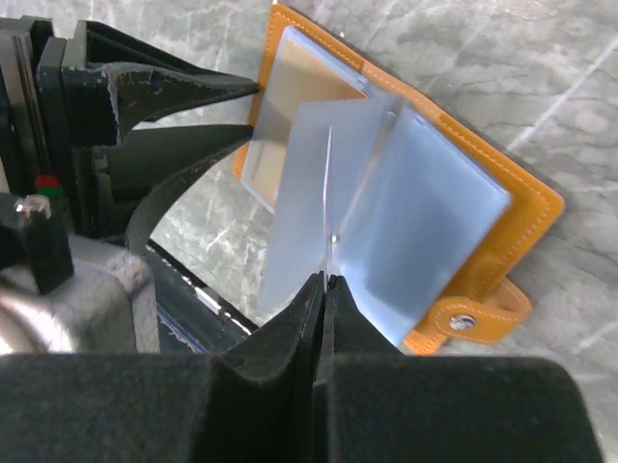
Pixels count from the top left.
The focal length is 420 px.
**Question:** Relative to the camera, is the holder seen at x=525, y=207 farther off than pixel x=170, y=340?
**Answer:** Nope

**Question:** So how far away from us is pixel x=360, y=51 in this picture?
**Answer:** 18 cm

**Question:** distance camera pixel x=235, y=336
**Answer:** 33 cm

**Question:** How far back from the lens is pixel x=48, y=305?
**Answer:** 8 cm

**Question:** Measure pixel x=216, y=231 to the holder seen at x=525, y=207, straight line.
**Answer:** 21 cm

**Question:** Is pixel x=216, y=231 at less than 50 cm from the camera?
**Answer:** Yep

